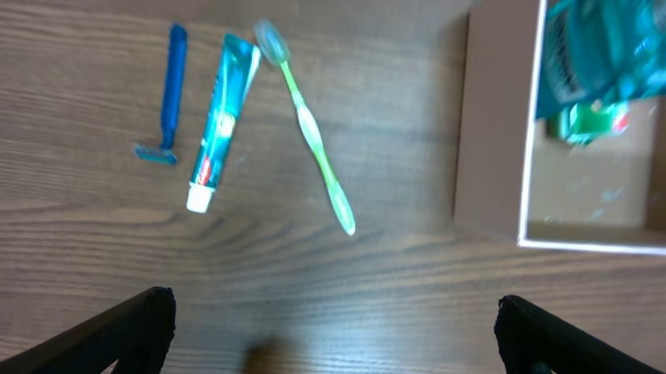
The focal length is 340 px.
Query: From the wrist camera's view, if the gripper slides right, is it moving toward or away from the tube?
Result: away from
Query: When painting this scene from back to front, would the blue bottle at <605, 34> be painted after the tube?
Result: yes
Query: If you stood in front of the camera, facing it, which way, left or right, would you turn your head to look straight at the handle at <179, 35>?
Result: right
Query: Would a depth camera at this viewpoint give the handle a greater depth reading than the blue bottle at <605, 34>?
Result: yes
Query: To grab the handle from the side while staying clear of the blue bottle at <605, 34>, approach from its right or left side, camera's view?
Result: left
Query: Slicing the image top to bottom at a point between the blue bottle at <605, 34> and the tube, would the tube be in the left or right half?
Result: left
